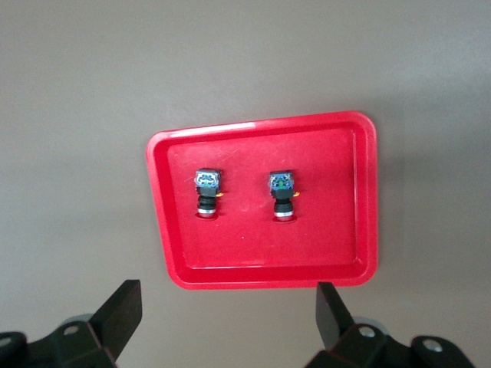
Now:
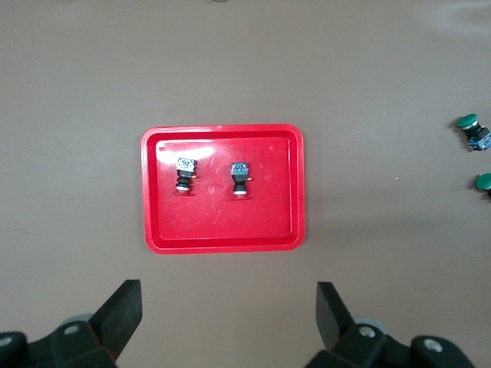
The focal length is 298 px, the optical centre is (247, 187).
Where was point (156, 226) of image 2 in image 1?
[179, 255]
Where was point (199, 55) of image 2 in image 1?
[212, 15]
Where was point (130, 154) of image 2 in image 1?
[137, 166]
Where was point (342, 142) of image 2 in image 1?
[439, 129]
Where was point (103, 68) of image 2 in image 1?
[87, 52]
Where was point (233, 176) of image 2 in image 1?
[273, 192]
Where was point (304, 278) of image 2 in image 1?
[376, 315]
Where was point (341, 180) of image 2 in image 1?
[434, 185]
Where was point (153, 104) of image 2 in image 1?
[156, 96]
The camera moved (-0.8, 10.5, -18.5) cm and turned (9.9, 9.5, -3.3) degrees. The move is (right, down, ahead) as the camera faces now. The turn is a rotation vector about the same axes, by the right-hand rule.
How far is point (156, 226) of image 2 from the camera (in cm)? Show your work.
In image 1: (179, 255)
Lens distortion: small
With the camera's turn undone = (179, 255) rotated by (-9.9, -9.5, 3.3) degrees = (113, 312)
Shift in y = 312 - 226 = 86 px
Pixels from centre = 312 - 187 = 125 px
Depth = (focal length * move down - pixels from centre * move ahead) / shift = (298 * 10.5 - 125 * (-18.5)) / 86 = (3129 - (-2312.5)) / 86 = 5441.5 / 86 = 63.3 cm
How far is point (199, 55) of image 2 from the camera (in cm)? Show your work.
In image 1: (212, 15)
Lens distortion: small
With the camera's turn undone = (212, 15) rotated by (-9.9, -9.5, 3.3) degrees = (173, 71)
Shift in x = 173 - 199 = -26 px
Pixels from centre = 173 - 247 = -74 px
Depth = (focal length * move right - pixels from centre * move ahead) / shift = (298 * (-0.8) - (-74) * (-18.5)) / (-26) = (-238.4 - 1369) / (-26) = -1607.4 / (-26) = 61.8 cm
